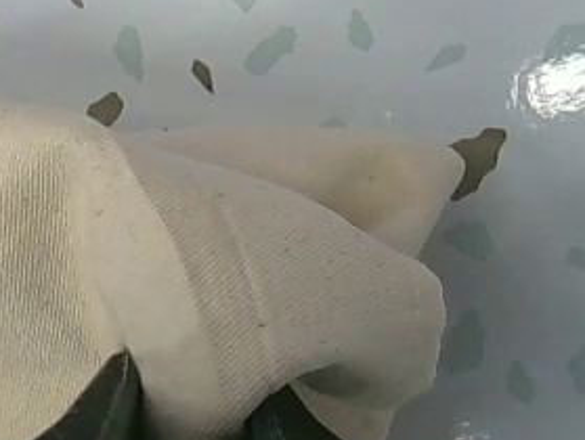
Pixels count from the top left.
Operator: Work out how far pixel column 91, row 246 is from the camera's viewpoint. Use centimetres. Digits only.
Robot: 13.5
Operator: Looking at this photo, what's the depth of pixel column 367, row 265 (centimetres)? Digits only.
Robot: 13.3
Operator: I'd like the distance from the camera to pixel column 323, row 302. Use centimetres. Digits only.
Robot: 12.7
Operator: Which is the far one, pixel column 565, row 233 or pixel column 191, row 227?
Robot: pixel column 565, row 233
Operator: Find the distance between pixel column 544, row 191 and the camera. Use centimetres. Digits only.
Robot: 16.6
